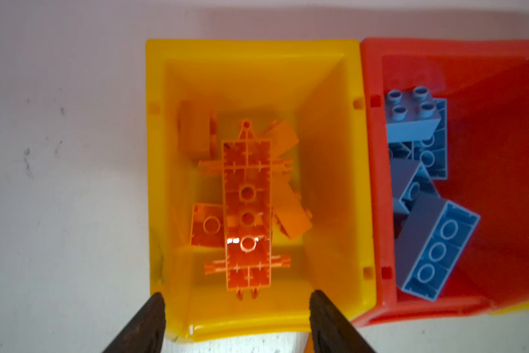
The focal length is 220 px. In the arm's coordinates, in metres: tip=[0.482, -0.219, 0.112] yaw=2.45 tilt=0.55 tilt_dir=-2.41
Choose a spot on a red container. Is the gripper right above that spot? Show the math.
Red container: pixel (484, 75)
Where the gripper would land: (225, 271)
Gap right in the picture ≈ 0.179 m
Gap up in the picture ≈ 0.126 m
Picture right, in the arm's axes = (cos(yaw), sin(yaw)) = (cos(2.45), sin(2.45)) = (-0.770, 0.638)
Picture up, in the arm's axes = (-sin(yaw), cos(yaw)) = (-0.638, -0.770)
Move = gap right × picture right + gap up × picture up = 0.179 × (-0.770, 0.638) + 0.126 × (-0.638, -0.770) = (-0.218, 0.017) m
Target = tip + move = (0.482, -0.219) + (-0.218, 0.017) = (0.264, -0.202) m
Length of the move = √((-0.218)² + 0.017²) = 0.219 m
Lined up (within 0.02 m)? 0.219 ≥ 0.02, so no
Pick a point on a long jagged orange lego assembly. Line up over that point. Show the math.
Long jagged orange lego assembly: pixel (233, 226)
Where the gripper would land: (225, 271)
Gap right in the picture ≈ 0.005 m
Gap up in the picture ≈ 0.029 m
Picture right, in the arm's axes = (cos(yaw), sin(yaw)) = (cos(2.45), sin(2.45)) = (-0.770, 0.638)
Picture up, in the arm's axes = (-sin(yaw), cos(yaw)) = (-0.638, -0.770)
Move = gap right × picture right + gap up × picture up = 0.005 × (-0.770, 0.638) + 0.029 × (-0.638, -0.770) = (-0.022, -0.019) m
Target = tip + move = (0.482, -0.219) + (-0.022, -0.019) = (0.460, -0.238) m
Length of the move = √((-0.022)² + (-0.019)²) = 0.029 m
Lined up before the move (within 0.02 m)? 0.029 ≥ 0.02, so no
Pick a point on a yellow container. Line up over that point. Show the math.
Yellow container: pixel (297, 82)
Where the gripper would land: (225, 271)
Gap right in the picture ≈ 0.047 m
Gap up in the picture ≈ 0.119 m
Picture right, in the arm's axes = (cos(yaw), sin(yaw)) = (cos(2.45), sin(2.45)) = (-0.770, 0.638)
Picture up, in the arm's axes = (-sin(yaw), cos(yaw)) = (-0.638, -0.770)
Move = gap right × picture right + gap up × picture up = 0.047 × (-0.770, 0.638) + 0.119 × (-0.638, -0.770) = (-0.112, -0.062) m
Target = tip + move = (0.482, -0.219) + (-0.112, -0.062) = (0.370, -0.281) m
Length of the move = √((-0.112)² + (-0.062)²) = 0.128 m
Lined up before the move (within 0.02 m)? 0.128 ≥ 0.02, so no
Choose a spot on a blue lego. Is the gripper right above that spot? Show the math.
Blue lego: pixel (412, 112)
Where the gripper would land: (225, 271)
Gap right in the picture ≈ 0.133 m
Gap up in the picture ≈ 0.104 m
Picture right, in the arm's axes = (cos(yaw), sin(yaw)) = (cos(2.45), sin(2.45)) = (-0.770, 0.638)
Picture up, in the arm's axes = (-sin(yaw), cos(yaw)) = (-0.638, -0.770)
Move = gap right × picture right + gap up × picture up = 0.133 × (-0.770, 0.638) + 0.104 × (-0.638, -0.770) = (-0.169, 0.005) m
Target = tip + move = (0.482, -0.219) + (-0.169, 0.005) = (0.313, -0.214) m
Length of the move = √((-0.169)² + 0.005²) = 0.169 m
Lined up (within 0.02 m)? 0.169 ≥ 0.02, so no
